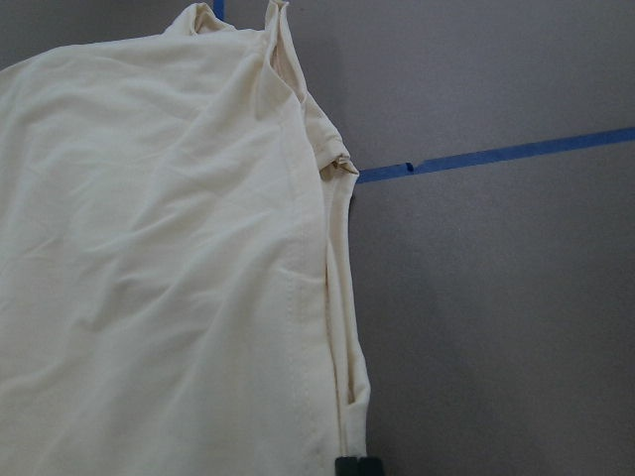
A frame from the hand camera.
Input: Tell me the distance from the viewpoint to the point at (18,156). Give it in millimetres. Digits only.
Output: 369
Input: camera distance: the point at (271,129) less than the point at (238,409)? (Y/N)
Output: N.
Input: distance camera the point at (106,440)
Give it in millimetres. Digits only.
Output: 277
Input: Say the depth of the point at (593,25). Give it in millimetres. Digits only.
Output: 352
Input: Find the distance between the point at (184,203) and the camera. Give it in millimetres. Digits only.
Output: 323
